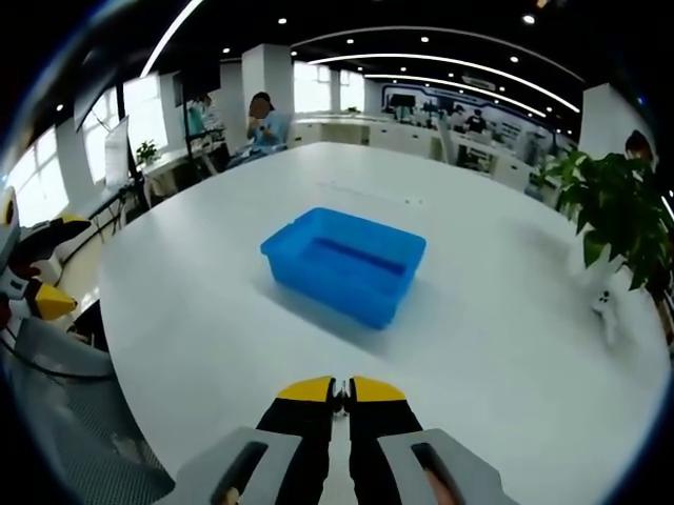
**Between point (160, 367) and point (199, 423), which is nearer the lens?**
point (199, 423)

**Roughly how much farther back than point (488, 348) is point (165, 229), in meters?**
0.199

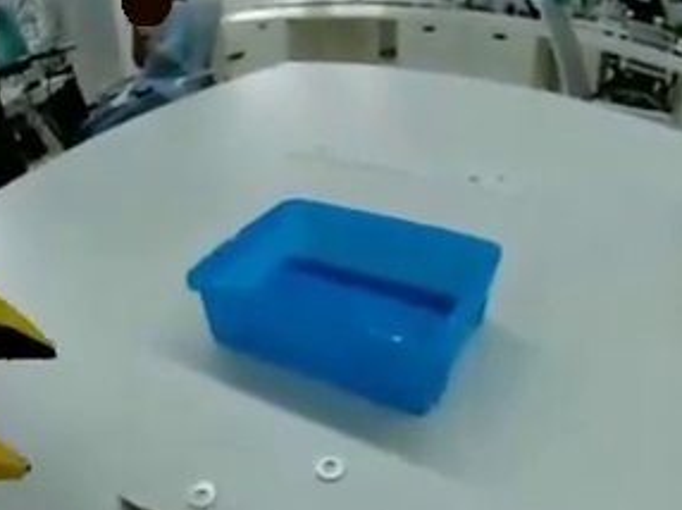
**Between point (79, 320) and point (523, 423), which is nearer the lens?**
point (523, 423)

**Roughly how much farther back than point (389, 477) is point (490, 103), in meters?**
0.595

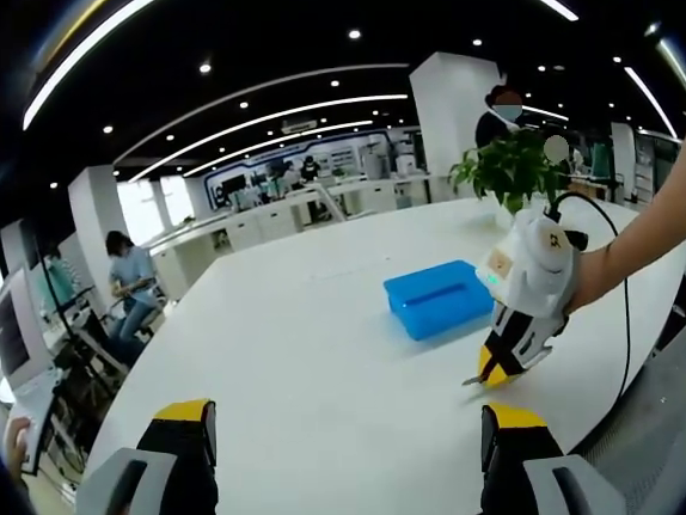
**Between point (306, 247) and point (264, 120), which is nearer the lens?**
point (306, 247)

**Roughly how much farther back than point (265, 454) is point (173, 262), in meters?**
2.381

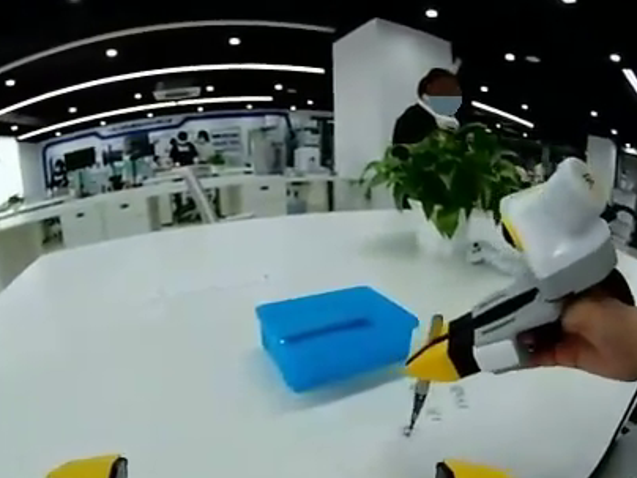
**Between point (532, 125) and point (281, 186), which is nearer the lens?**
point (281, 186)

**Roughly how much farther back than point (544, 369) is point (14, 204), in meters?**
3.144

